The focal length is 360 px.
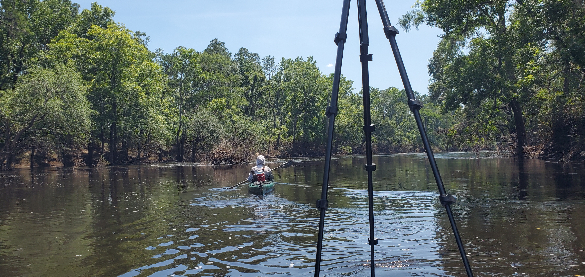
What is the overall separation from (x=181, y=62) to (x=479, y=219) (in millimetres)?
47083

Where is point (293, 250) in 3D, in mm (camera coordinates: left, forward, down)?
(-13, 6047, 1881)

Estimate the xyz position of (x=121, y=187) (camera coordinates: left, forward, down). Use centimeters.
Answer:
(805, 1688, 230)

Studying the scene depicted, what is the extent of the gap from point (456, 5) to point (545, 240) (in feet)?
64.4

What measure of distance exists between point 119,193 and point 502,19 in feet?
93.2

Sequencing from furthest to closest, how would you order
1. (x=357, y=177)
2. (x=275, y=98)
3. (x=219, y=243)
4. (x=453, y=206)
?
(x=275, y=98)
(x=357, y=177)
(x=453, y=206)
(x=219, y=243)

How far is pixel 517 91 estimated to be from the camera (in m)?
26.6

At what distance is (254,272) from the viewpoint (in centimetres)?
498

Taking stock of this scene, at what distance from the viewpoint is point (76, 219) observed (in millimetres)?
9258

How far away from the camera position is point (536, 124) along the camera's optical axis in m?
29.5

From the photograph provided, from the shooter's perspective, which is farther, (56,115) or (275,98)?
(275,98)

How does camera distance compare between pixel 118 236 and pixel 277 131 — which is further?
pixel 277 131

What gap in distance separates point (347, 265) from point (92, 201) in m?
10.8

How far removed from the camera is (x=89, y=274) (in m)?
5.03

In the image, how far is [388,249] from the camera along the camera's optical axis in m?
5.86

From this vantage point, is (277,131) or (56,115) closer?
(56,115)

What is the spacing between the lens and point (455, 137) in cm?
2970

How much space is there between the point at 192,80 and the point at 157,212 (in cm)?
4357

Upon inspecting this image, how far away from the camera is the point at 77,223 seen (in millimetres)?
8711

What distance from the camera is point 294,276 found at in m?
4.72

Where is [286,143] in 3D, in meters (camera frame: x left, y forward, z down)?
(1.07, 59.69, 0.90)

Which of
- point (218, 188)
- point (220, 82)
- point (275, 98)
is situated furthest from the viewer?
point (275, 98)

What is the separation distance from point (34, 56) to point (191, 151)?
19.4m
